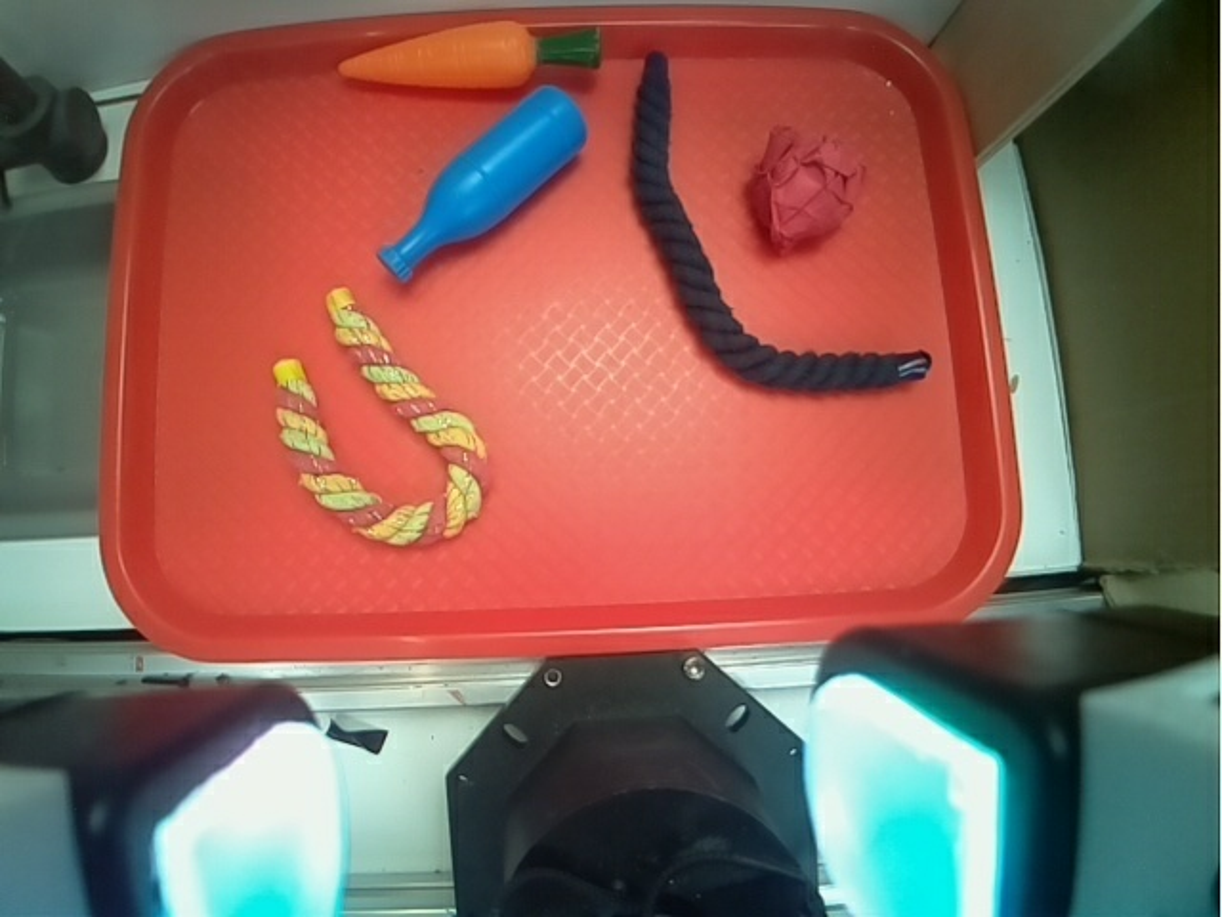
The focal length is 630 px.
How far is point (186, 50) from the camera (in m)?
0.30
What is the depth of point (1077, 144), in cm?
27.9
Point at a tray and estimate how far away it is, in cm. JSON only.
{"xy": [575, 575], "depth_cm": 28.5}
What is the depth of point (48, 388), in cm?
30.0
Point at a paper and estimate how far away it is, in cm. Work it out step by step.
Location: (802, 188)
Opposite edges: (776, 251), (828, 136)
Apparent size = √((828 - 776)² + (251 - 136)²) = 126 px
Physical size ≈ 5.6 cm
Depth = focal length · physical size / apparent size = 630 · 5.6 / 126 = 28.0 cm
